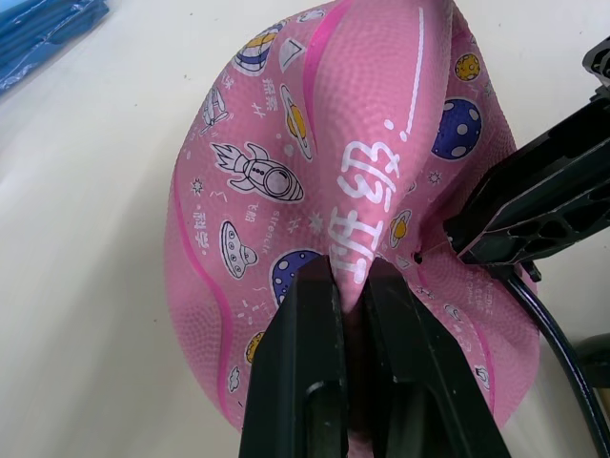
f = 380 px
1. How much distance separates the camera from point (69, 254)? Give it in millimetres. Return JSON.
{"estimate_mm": 245}
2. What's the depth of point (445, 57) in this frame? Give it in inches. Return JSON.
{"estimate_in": 3.9}
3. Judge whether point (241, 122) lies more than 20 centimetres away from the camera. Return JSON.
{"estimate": false}
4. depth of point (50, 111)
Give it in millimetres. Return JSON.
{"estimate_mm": 305}
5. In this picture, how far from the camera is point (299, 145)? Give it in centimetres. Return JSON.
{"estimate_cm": 11.7}
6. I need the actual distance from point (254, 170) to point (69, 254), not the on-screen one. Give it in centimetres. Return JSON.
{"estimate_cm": 18.4}
